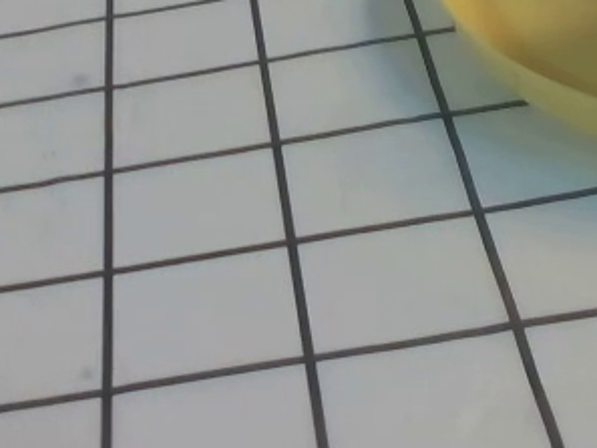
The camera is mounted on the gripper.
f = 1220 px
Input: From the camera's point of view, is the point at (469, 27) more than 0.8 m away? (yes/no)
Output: no
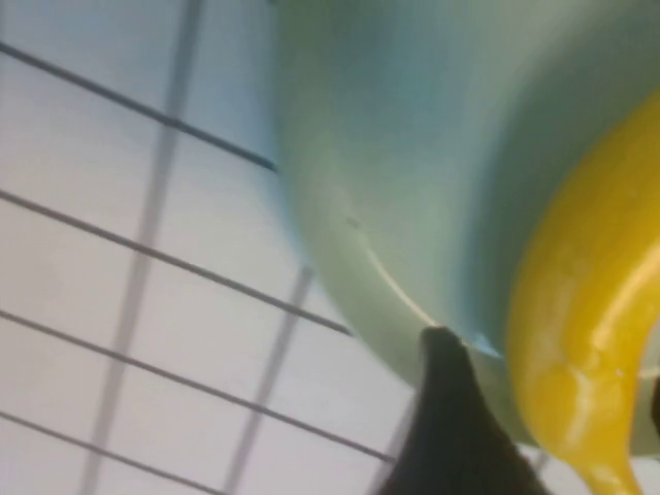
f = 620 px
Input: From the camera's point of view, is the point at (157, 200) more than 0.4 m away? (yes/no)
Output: no
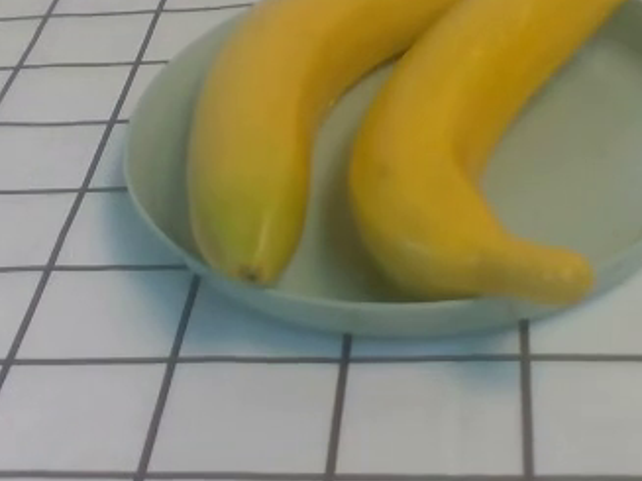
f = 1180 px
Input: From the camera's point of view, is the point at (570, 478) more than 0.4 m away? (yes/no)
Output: no
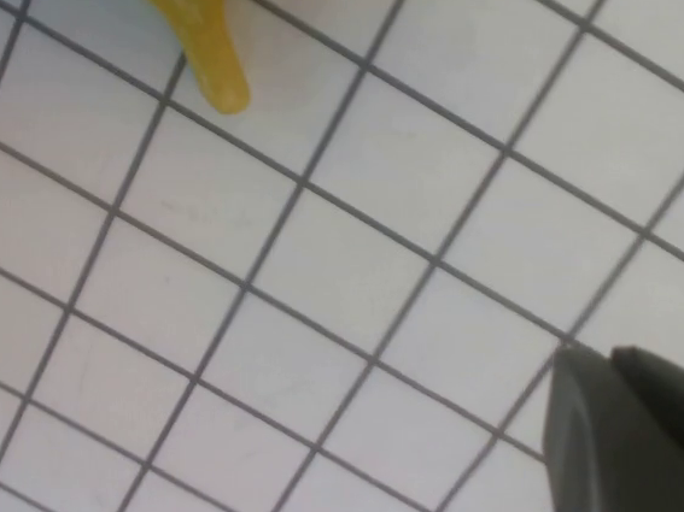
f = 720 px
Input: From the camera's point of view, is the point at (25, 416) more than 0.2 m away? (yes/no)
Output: yes
